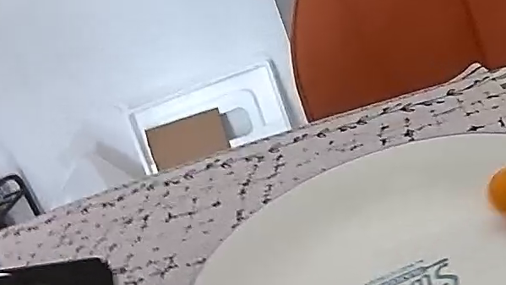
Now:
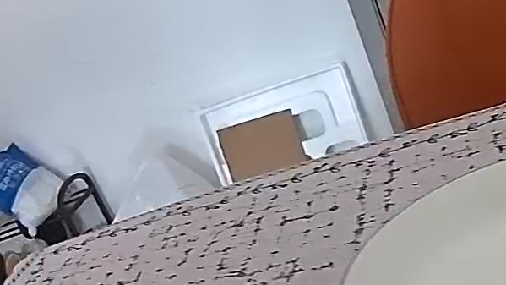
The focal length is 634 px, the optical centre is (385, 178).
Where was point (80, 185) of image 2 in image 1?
[12, 187]
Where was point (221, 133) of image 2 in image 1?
[150, 132]
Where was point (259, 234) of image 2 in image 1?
[145, 231]
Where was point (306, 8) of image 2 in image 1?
[232, 6]
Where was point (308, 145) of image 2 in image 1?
[235, 144]
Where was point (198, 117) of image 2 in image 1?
[126, 117]
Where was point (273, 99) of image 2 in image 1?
[201, 98]
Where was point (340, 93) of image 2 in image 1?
[266, 91]
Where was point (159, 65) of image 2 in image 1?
[87, 64]
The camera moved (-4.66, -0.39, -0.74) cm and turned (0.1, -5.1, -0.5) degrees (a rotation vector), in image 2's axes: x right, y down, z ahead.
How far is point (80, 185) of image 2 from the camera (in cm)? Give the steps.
In image 1: (12, 187)
Lens distortion: too large to triangulate
Depth: about 194.6 cm
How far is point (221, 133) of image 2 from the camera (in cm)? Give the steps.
In image 1: (150, 132)
Lens distortion: too large to triangulate
Depth: about 185.8 cm
